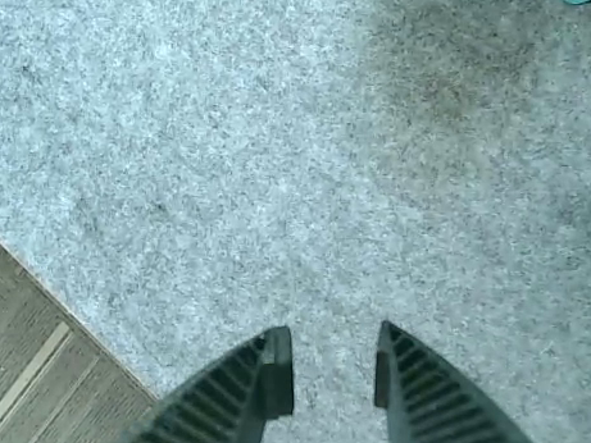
| depth order point [412, 269] vs point [44, 254] - farther | Point [44, 254] |
| point [410, 433] or point [336, 266] in front | Point [410, 433] |
| farther target (point [381, 27], point [427, 366]) | Point [381, 27] |
| range to point [242, 199] | 289 mm |
